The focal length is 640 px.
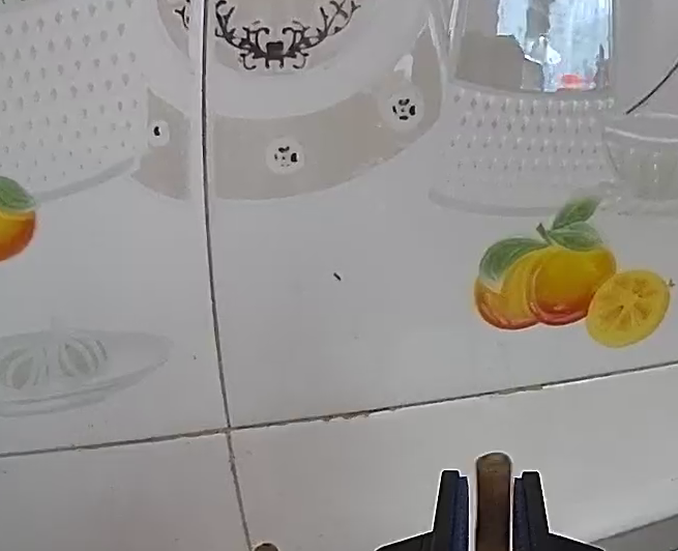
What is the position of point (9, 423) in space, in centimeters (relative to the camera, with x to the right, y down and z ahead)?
(-13.1, 5.2, 22.0)

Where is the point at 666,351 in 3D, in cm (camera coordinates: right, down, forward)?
(15.5, 3.5, 27.5)

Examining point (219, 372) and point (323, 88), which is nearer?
point (323, 88)

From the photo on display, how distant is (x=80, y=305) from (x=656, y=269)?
236mm

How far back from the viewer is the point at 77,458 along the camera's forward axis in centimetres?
23.0

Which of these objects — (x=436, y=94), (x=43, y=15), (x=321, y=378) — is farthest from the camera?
(x=321, y=378)

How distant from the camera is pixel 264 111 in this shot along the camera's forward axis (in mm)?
205

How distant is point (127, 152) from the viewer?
200 millimetres

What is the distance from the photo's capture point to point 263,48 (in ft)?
0.65

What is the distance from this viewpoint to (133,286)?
8.47 inches

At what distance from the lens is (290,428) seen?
0.807 ft

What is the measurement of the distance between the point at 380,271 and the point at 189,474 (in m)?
0.11

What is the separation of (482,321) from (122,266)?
139 millimetres

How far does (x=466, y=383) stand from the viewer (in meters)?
0.26

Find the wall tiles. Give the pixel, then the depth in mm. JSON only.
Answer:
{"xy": [587, 395], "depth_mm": 273}

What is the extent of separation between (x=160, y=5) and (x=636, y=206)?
0.20m

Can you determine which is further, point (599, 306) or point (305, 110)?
point (599, 306)

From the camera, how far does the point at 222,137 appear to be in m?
0.20
